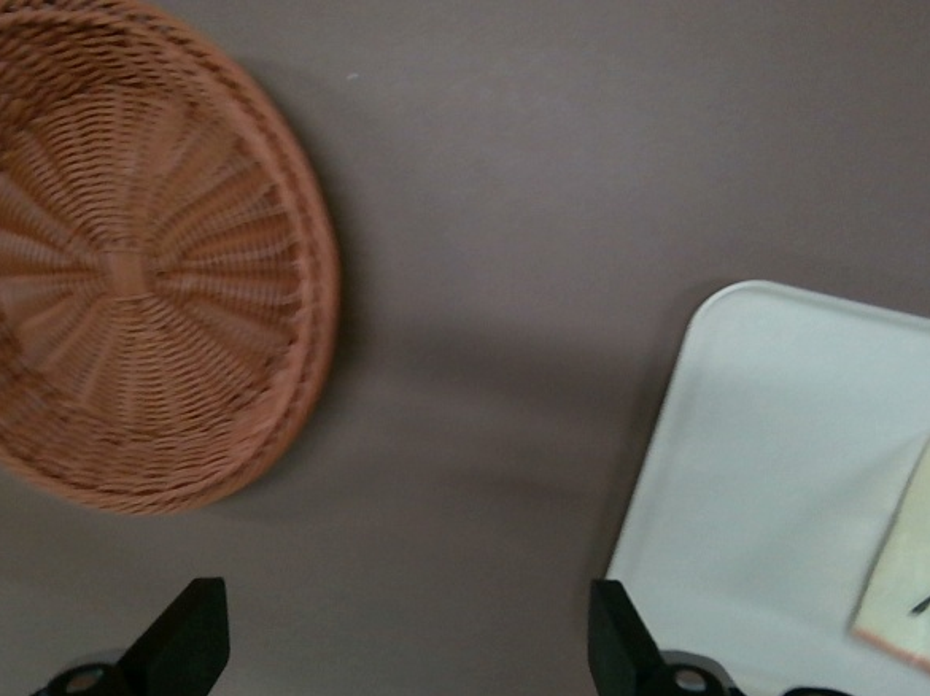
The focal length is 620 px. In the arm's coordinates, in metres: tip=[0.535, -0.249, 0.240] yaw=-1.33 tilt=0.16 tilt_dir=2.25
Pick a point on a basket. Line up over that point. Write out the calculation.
Basket: at (121, 269)
Going straight down, the gripper lands at: (490, 387)
Offset right in the picture ≈ -0.237 m
Offset up in the picture ≈ 0.077 m
Picture right, in the arm's axes = (cos(yaw), sin(yaw)) = (cos(-1.33), sin(-1.33)) = (0.238, -0.971)
Picture up, in the arm's axes = (-sin(yaw), cos(yaw)) = (0.971, 0.238)
Move = offset right × picture right + offset up × picture up = -0.237 × (0.238, -0.971) + 0.077 × (0.971, 0.238) = (0.018, 0.248) m
New position = tip + move = (0.535, -0.249) + (0.018, 0.248) = (0.553, -0.001) m
Distance to move = √(0.018² + 0.248²) = 0.249 m
Lined up before moving (within 0.02 m)? 0.249 ≥ 0.02, so no
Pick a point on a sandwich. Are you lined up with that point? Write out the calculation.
Sandwich: at (924, 556)
Going straight down, the gripper lands at: (490, 387)
Offset right in the picture ≈ 0.263 m
Offset up in the picture ≈ -0.100 m
Picture right, in the arm's axes = (cos(yaw), sin(yaw)) = (cos(-1.33), sin(-1.33)) = (0.238, -0.971)
Picture up, in the arm's axes = (-sin(yaw), cos(yaw)) = (0.971, 0.238)
Move = offset right × picture right + offset up × picture up = 0.263 × (0.238, -0.971) + (-0.100) × (0.971, 0.238) = (-0.035, -0.279) m
New position = tip + move = (0.535, -0.249) + (-0.035, -0.279) = (0.500, -0.528) m
Distance to move = √((-0.035)² + (-0.279)²) = 0.281 m
Lined up (within 0.02 m)? 0.281 ≥ 0.02, so no
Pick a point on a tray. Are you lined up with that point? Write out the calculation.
Tray: at (773, 461)
Going straight down, the gripper lands at: (490, 387)
Offset right in the picture ≈ 0.173 m
Offset up in the picture ≈ -0.042 m
Picture right, in the arm's axes = (cos(yaw), sin(yaw)) = (cos(-1.33), sin(-1.33)) = (0.238, -0.971)
Picture up, in the arm's axes = (-sin(yaw), cos(yaw)) = (0.971, 0.238)
Move = offset right × picture right + offset up × picture up = 0.173 × (0.238, -0.971) + (-0.042) × (0.971, 0.238) = (0.000, -0.178) m
New position = tip + move = (0.535, -0.249) + (0.000, -0.178) = (0.535, -0.427) m
Distance to move = √(0.000² + (-0.178)²) = 0.178 m
Lined up (within 0.02 m)? 0.178 ≥ 0.02, so no
